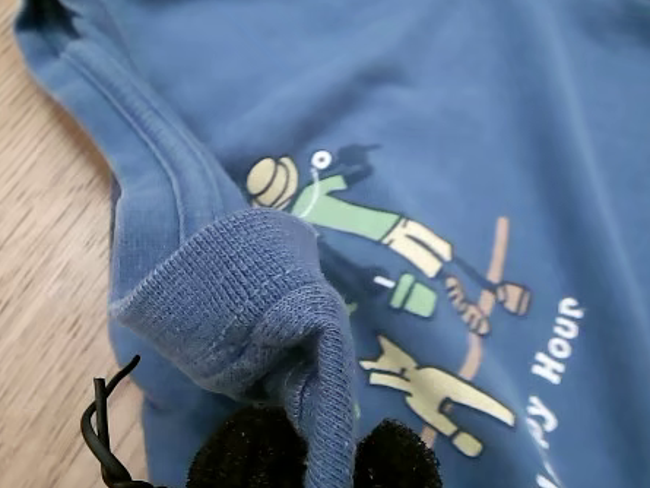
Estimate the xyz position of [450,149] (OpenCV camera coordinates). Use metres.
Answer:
(0.046, -0.035, 0.190)

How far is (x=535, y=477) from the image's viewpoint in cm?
12.6

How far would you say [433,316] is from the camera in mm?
155

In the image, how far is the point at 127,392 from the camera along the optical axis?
0.458 ft

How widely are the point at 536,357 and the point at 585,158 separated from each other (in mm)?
76

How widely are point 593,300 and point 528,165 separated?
0.177ft

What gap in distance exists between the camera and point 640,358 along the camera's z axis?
152 millimetres

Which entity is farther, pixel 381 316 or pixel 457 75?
pixel 457 75

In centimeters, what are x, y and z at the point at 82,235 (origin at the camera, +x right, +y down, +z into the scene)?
(-8.3, -0.3, 17.5)

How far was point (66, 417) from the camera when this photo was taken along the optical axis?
0.473ft

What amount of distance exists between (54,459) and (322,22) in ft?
0.575

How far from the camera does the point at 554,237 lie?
0.575 ft

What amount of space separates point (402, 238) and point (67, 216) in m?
0.116

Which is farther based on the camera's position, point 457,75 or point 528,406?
point 457,75

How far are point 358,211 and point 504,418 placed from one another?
0.255 ft

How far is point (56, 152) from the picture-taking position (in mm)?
189

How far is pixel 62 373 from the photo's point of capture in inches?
5.97

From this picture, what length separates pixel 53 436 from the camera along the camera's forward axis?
141 mm

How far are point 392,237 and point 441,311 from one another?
0.096ft

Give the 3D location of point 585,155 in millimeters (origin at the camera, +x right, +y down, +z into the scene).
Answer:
(92, -31, 184)
